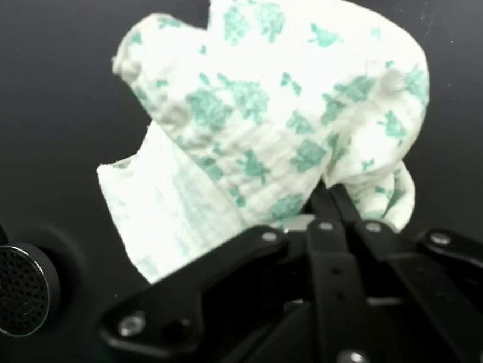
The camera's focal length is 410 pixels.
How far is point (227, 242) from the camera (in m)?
0.117
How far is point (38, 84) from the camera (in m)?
0.401
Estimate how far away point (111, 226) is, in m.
0.396
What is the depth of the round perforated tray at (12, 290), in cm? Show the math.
Physical size ≈ 9.0 cm
Edge pixels: (14, 245), (20, 336)
Size in pixels = √((20 − 14)² + (336 − 245)²) = 91 px
Distance = focal length × physical size / size in pixels = 410 × 9.0 / 91 = 40.5 cm
